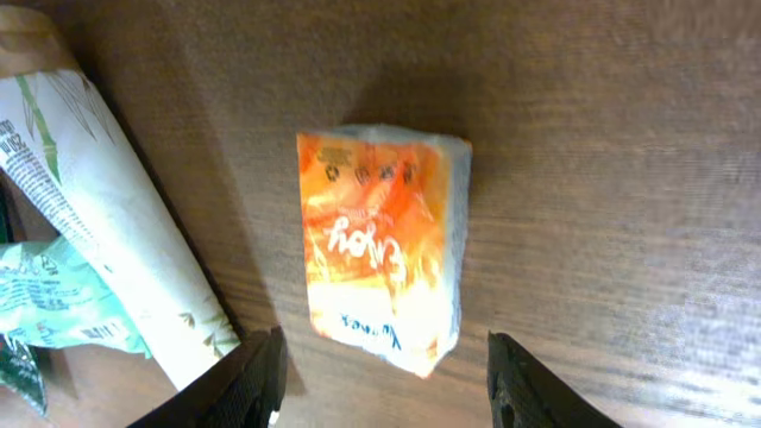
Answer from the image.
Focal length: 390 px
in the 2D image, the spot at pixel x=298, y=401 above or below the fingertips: below
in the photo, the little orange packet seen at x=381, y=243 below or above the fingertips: above
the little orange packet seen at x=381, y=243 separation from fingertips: 31 millimeters
